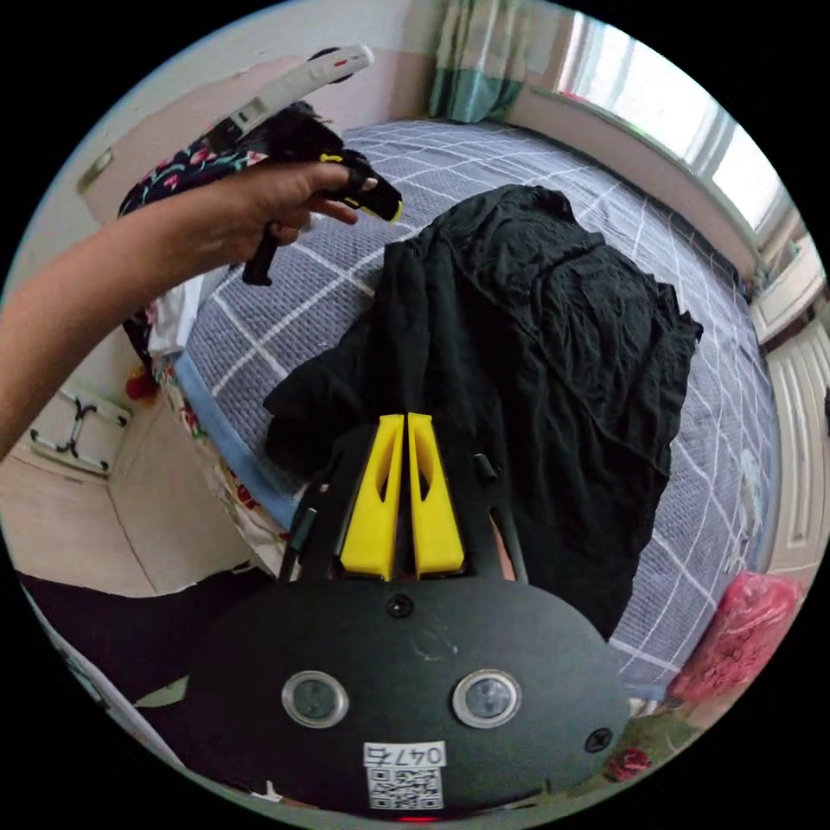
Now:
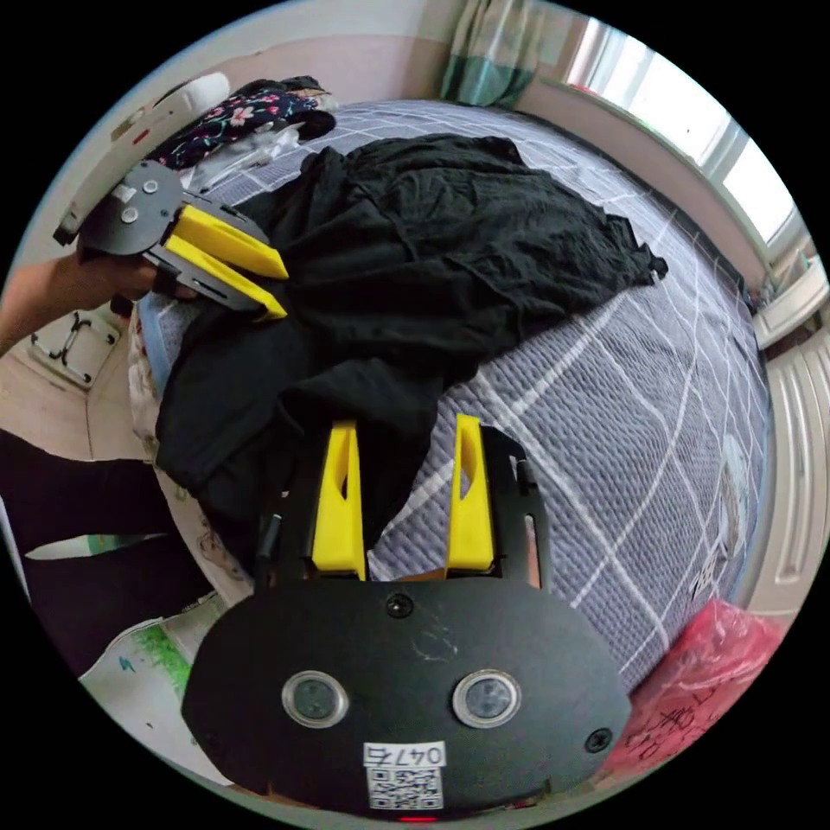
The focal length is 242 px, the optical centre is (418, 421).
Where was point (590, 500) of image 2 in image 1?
[674, 548]
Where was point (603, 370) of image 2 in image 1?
[679, 461]
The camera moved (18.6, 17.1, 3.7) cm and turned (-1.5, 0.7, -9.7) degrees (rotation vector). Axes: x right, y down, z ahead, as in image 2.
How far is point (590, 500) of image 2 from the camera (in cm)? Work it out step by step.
Same point in image 1: (674, 548)
Lens distortion: too large to triangulate
Depth ≈ 17.0 cm
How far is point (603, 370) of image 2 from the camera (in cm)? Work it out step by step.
Same point in image 1: (679, 461)
Lens distortion: too large to triangulate
Depth ≈ 20.1 cm
